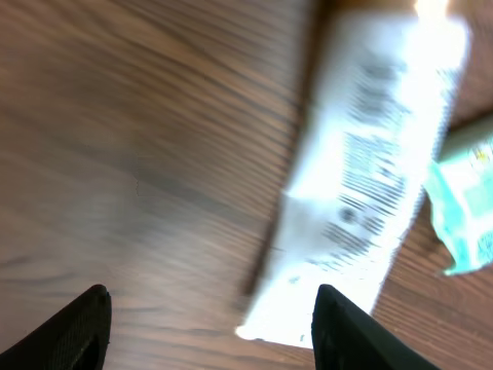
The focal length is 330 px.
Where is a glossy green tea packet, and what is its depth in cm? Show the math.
Pixel: (479, 184)
Edge pixels: (478, 122), (478, 268)
Span in the image = 268 - 122 = 146 px
Actual span ≈ 7.6 cm
Distance from the camera = focal length · actual span / span in the image = 330 · 7.6 / 146 = 17.2 cm
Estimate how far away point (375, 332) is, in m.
0.065
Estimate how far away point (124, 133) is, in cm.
18.3
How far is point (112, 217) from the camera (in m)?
0.204
